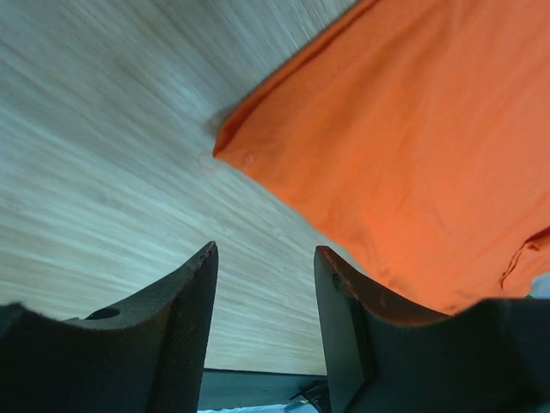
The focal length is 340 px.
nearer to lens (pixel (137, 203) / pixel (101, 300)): Pixel (137, 203).
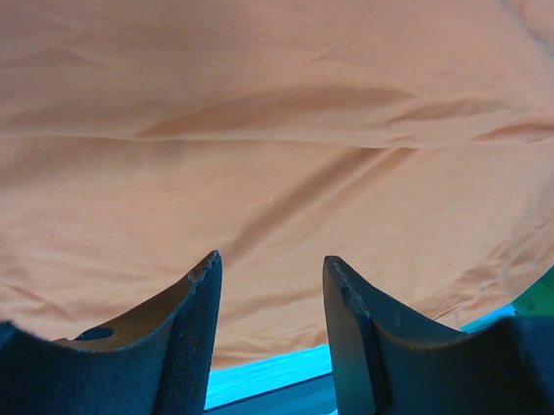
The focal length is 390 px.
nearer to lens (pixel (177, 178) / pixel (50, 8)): Pixel (50, 8).
